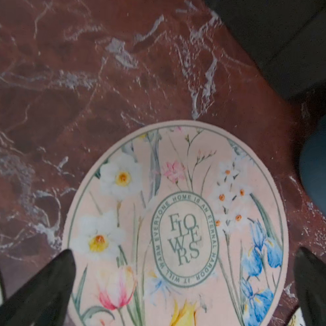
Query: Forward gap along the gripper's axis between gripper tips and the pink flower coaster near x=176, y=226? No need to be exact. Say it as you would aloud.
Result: Six centimetres
